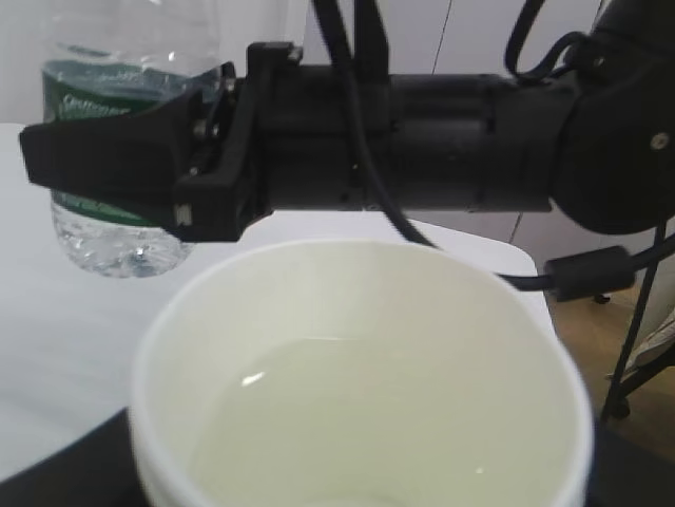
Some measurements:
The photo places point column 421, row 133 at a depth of 0.17m.
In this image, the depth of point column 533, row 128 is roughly 0.17m.
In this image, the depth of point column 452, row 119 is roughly 0.17m.
